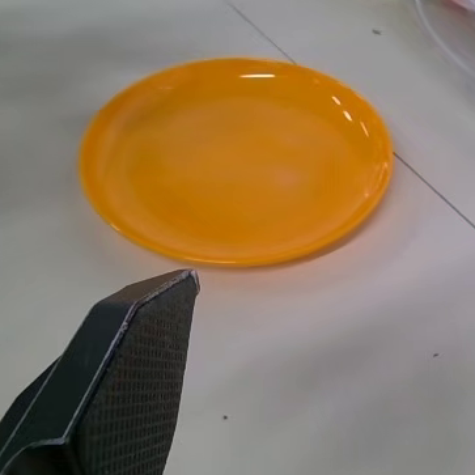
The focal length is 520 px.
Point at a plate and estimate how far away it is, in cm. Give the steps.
Location: (296, 157)
Edge pixels: (80, 162), (391, 162)
Size in pixels = 391 - 80 = 311 px
Actual size ~ 19.9 cm
Depth = focal length * actual size / size in pixels = 520 * 19.9 / 311 = 33.3 cm
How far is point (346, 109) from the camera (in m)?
0.37
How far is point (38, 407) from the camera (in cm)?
6.1
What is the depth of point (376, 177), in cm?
33.7
